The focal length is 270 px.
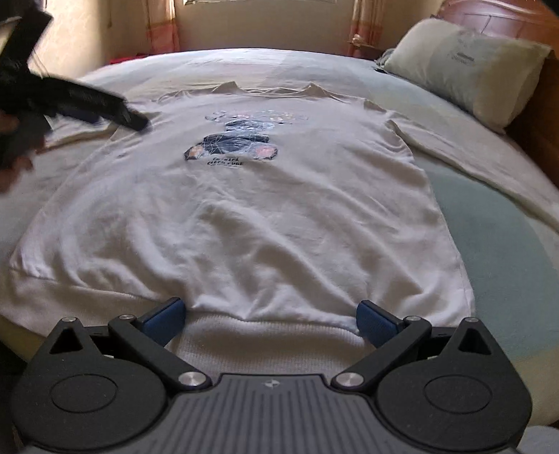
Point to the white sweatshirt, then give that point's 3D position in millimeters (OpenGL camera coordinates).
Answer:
(244, 209), at (-29, 15, -219)

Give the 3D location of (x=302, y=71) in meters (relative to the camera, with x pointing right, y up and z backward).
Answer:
(0.067, 0.443, -0.668)

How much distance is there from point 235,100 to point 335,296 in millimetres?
408

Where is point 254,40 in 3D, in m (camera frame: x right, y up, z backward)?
(-0.229, 1.792, -2.098)

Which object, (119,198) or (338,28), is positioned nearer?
(119,198)

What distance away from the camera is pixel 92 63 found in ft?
5.543

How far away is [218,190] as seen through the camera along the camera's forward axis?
23.6cm

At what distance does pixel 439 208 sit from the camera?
9.51 inches

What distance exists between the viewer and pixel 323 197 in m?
0.234

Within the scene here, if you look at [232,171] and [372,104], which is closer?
[232,171]

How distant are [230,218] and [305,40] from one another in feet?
8.395

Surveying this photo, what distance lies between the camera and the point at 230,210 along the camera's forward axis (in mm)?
215

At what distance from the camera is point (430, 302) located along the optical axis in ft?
0.524

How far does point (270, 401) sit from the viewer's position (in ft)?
0.167

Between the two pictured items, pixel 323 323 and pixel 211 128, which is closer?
pixel 323 323

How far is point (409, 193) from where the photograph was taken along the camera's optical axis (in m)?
0.251

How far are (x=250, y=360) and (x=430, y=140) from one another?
41.8 cm

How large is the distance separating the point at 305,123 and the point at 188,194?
0.213 metres
